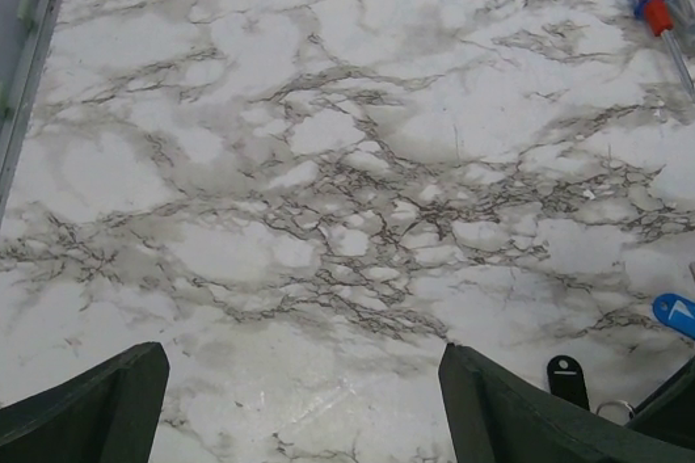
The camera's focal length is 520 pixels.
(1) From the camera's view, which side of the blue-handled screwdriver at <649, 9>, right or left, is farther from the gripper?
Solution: right
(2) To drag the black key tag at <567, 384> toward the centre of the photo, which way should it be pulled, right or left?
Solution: left
